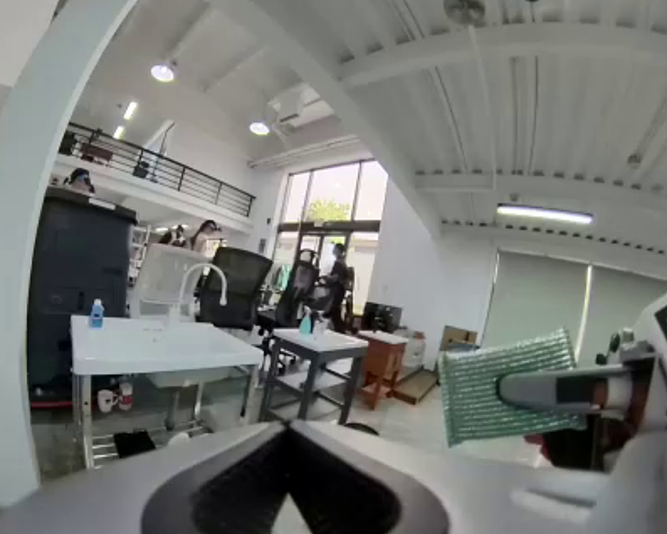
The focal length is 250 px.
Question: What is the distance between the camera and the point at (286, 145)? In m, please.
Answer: 6.52

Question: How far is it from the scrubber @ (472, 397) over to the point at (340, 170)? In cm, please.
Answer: 694

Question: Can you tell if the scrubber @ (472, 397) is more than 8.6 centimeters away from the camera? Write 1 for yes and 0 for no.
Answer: 1

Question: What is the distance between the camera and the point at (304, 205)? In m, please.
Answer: 6.89

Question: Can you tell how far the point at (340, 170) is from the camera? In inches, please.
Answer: 260

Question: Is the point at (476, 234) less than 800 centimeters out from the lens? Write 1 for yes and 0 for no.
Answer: 1

